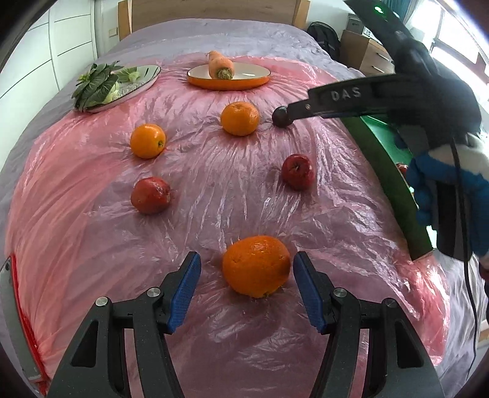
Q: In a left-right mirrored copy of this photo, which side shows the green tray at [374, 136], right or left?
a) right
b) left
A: b
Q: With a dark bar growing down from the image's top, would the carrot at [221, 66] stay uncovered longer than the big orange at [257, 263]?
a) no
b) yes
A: a
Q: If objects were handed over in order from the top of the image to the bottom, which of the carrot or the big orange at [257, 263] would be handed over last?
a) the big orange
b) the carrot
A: a
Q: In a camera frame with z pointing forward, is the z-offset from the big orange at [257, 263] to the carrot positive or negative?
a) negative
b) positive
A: b
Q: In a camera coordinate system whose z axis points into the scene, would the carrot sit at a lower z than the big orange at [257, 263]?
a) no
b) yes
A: a
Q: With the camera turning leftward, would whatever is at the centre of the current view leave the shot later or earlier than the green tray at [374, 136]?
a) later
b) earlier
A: a
